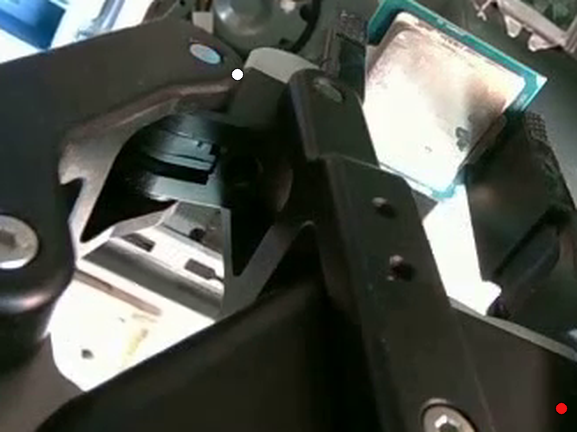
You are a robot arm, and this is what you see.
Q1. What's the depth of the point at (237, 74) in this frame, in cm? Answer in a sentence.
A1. The distance between the lens and the point at (237, 74) is 11.0 cm.

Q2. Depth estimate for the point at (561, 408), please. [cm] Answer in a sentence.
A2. The point at (561, 408) sits 8.3 cm from the camera.

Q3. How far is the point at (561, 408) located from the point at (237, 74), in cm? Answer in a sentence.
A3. Measured point to point, the point at (561, 408) and the point at (237, 74) are 6.7 cm apart.

